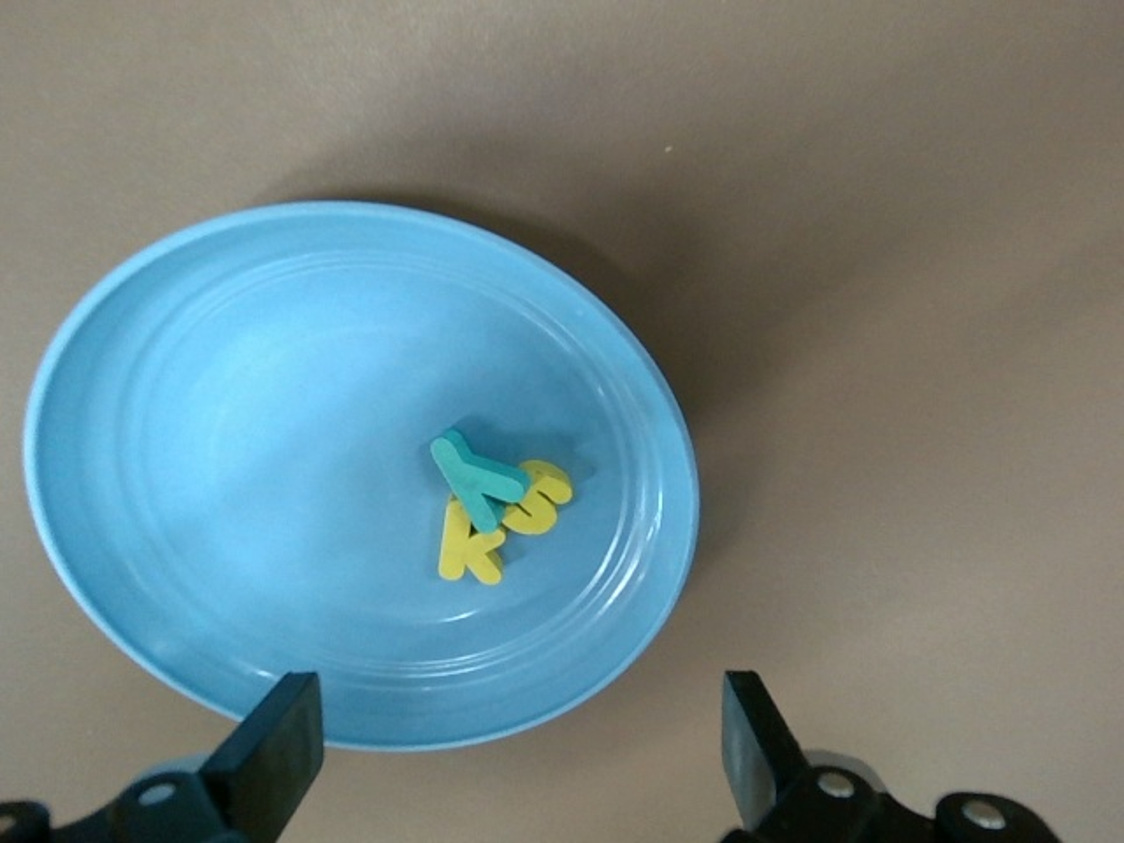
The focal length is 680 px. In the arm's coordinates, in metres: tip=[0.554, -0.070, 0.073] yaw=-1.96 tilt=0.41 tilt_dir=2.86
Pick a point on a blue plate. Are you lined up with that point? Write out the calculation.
Blue plate: pixel (243, 399)
Going straight down, the gripper lands at: (524, 520)
Error right in the picture ≈ -0.084 m
Error up in the picture ≈ 0.044 m
Picture right, in the arm's axes = (cos(yaw), sin(yaw)) = (cos(-1.96), sin(-1.96)) = (-0.379, -0.925)
Picture up, in the arm's axes = (-sin(yaw), cos(yaw)) = (0.925, -0.379)
Move = error right × picture right + error up × picture up = -0.084 × (-0.379, -0.925) + 0.044 × (0.925, -0.379) = (0.073, 0.061) m
New position = tip + move = (0.554, -0.070) + (0.073, 0.061) = (0.627, -0.009) m
Distance to move = √(0.073² + 0.061²) = 0.095 m
Lined up (within 0.02 m)? 0.095 ≥ 0.02, so no
